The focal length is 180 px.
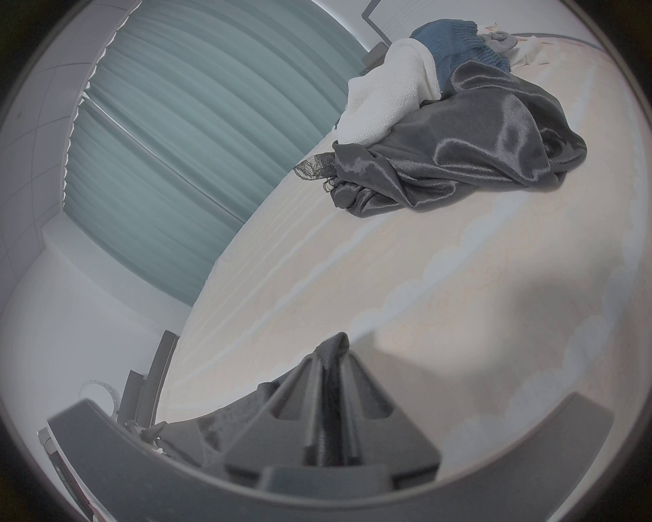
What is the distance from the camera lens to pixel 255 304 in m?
0.237

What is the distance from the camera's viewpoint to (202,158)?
1.106 metres

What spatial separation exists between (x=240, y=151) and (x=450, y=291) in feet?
5.082

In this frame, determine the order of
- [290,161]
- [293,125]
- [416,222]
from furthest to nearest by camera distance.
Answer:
[290,161], [293,125], [416,222]

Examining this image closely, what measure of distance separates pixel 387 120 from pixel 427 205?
0.097 metres

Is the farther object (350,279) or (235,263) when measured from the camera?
(235,263)

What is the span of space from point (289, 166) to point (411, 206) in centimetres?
140.1

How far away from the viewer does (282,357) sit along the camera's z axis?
0.137 m

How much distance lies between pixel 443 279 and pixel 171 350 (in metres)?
2.653

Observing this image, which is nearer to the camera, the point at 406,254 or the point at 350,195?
the point at 406,254

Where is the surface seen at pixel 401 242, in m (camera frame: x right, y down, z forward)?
(0.053, -0.013, 0.118)

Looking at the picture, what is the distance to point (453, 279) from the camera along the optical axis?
78 millimetres

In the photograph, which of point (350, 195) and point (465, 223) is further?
point (350, 195)

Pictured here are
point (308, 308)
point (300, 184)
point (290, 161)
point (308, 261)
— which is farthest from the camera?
point (290, 161)

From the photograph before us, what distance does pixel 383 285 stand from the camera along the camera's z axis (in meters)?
0.109

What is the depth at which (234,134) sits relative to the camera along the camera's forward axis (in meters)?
1.054

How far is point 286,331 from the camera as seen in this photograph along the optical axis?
15.4 cm

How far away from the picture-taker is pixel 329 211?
232mm

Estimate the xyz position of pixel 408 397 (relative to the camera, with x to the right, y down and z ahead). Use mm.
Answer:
(38, 62, 63)

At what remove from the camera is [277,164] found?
1256 mm

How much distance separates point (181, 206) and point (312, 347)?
1846mm

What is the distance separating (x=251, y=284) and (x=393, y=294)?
26.6 cm

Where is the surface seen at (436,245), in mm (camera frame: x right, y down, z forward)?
(67, -10, 96)
